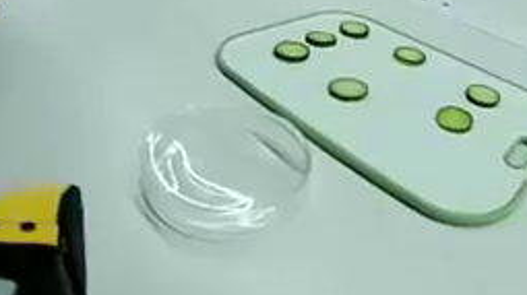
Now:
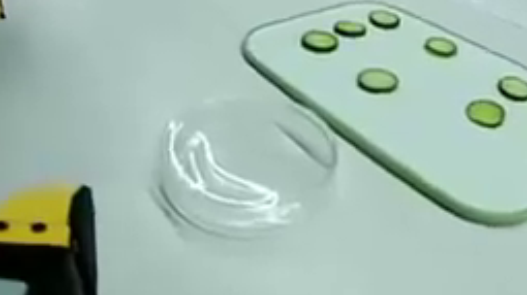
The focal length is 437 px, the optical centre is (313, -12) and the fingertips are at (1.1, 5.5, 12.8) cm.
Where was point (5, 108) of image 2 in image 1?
out of view
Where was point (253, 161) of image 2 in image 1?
[229, 167]
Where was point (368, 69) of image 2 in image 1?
[339, 77]
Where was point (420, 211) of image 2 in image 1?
[392, 214]
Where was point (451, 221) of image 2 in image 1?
[421, 223]
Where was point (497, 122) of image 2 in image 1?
[465, 128]
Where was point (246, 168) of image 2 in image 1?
[222, 174]
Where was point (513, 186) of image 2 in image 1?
[481, 188]
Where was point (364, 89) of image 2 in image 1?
[335, 97]
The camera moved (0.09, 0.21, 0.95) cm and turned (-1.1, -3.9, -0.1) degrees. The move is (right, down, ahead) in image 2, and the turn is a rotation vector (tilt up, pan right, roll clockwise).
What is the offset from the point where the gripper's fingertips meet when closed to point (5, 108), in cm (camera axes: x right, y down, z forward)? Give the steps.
Match in image 1: out of view, so can't triangulate
Depth ≈ 24.9 cm
Right of the camera ≈ -22.3 cm
Down from the camera ≈ 8.7 cm
Offset = (right, down, depth) - fingertips = (-22.3, 8.7, 24.9) - (1.1, 5.5, 12.8) = (-23.4, 3.2, 12.1) cm
Between the fingers? no
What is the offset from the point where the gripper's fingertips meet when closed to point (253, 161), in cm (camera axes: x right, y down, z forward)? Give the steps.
Match in image 1: (229, 167)
Lens distortion: too large to triangulate
Depth ≈ 25.1 cm
Right of the camera ≈ -3.7 cm
Down from the camera ≈ 10.7 cm
Offset = (right, down, depth) - fingertips = (-3.7, 10.7, 25.1) - (1.1, 5.5, 12.8) = (-4.8, 5.2, 12.3) cm
Between the fingers? no
